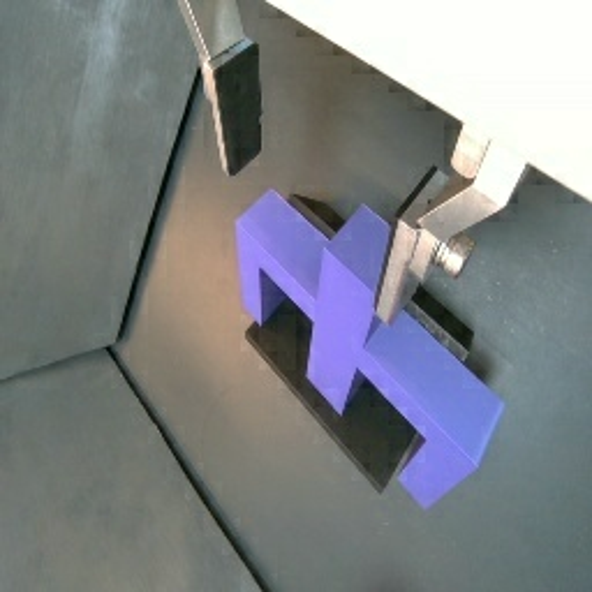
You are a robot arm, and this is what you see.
depth from camera for the spot at pixel (354, 484)
I need it in m. Estimated at 0.264 m.
What depth does the camera see the spot at pixel (130, 533) at? I need it in m. That's 0.322 m.
What's the length of the vector from the spot at pixel (331, 246) to the spot at pixel (271, 489)? I need it in m. That's roughly 0.200 m.
